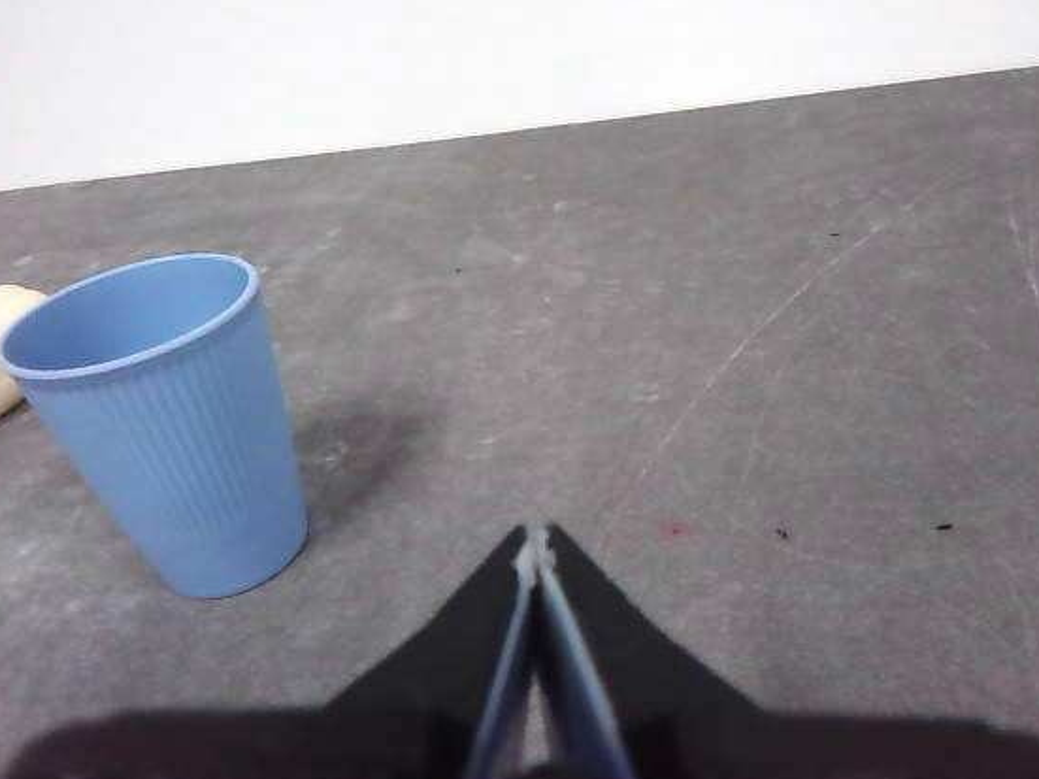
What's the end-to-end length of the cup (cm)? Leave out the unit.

12.2

